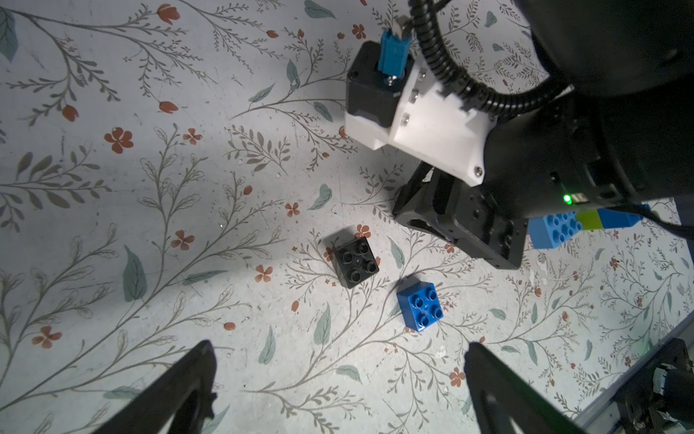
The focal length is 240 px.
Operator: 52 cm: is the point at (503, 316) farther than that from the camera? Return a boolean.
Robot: false
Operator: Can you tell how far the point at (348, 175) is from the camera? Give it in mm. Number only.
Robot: 233
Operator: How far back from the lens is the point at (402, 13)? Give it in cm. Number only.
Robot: 28.3
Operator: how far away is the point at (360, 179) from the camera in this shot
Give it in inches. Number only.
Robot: 9.3
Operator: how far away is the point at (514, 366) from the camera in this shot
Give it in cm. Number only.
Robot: 27.4
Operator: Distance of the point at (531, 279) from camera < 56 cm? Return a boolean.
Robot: true
